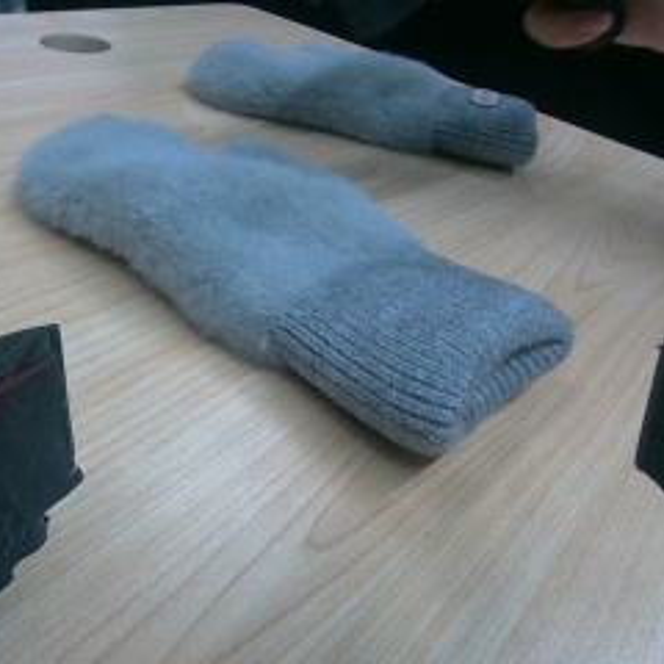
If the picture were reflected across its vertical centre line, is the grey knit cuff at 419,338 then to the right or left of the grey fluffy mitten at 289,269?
left

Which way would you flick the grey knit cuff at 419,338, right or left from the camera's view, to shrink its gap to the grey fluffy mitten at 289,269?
left

